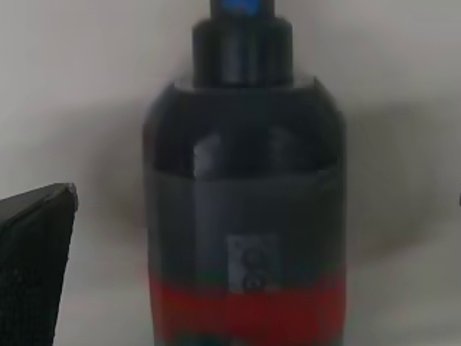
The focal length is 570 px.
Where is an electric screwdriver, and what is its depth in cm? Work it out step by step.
Location: (247, 221)
Endpoints: (146, 207), (344, 202)
Apparent size = sqrt((344 - 146)^2 + (207 - 202)^2) = 198 px
Physical size ≈ 3.4 cm
Depth = focal length * physical size / apparent size = 570 * 3.4 / 198 = 9.8 cm
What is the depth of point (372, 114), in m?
0.109
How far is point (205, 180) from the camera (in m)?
0.091
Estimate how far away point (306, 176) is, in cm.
9.1
